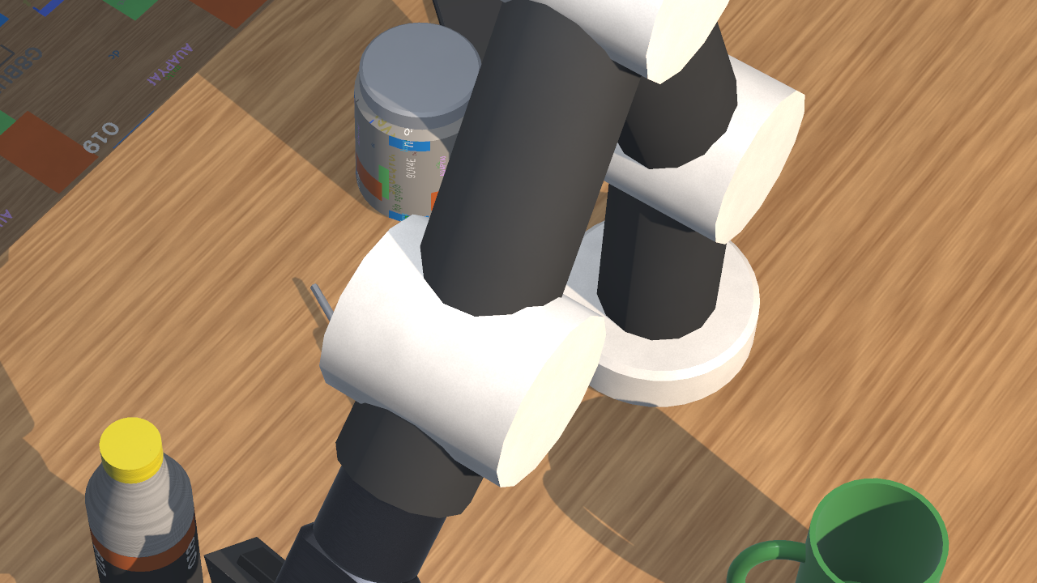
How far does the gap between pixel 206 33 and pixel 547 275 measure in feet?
4.905

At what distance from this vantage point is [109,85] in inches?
101.21

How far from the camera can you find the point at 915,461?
1492 mm

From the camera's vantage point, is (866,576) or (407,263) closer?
(407,263)

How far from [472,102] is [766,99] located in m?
0.229

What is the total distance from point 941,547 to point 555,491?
234 mm

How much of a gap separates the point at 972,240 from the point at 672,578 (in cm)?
29.8

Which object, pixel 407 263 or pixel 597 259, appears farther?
pixel 597 259

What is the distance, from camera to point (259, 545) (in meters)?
1.314

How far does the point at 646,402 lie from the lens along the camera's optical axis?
4.915ft

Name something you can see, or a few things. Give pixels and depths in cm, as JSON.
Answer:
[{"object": "jar", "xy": [410, 114], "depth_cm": 148.8}]

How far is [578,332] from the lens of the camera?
1.180 meters

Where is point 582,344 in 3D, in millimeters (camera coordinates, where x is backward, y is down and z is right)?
(-1195, 24, 29)

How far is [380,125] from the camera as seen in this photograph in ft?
4.936

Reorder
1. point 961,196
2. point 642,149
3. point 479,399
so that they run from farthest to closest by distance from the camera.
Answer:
point 961,196 > point 642,149 > point 479,399

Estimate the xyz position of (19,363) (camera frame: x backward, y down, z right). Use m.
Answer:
(-1.506, 0.041, -0.283)

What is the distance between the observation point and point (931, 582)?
4.348ft

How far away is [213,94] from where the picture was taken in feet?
5.326
